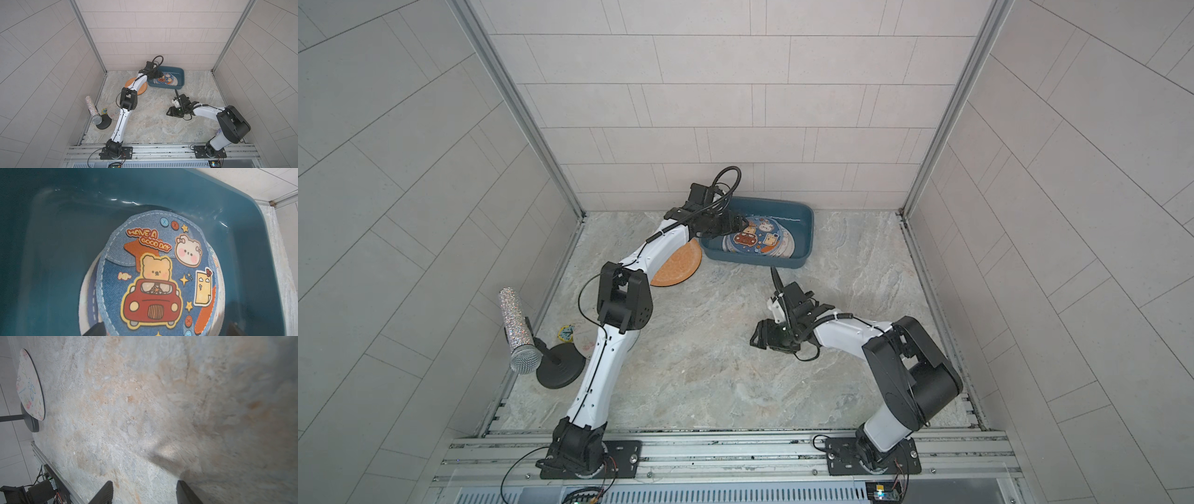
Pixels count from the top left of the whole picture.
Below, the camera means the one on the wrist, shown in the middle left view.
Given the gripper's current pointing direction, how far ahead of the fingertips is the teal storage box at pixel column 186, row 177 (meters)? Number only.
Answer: 0.119
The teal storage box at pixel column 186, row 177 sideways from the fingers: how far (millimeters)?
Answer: right 24
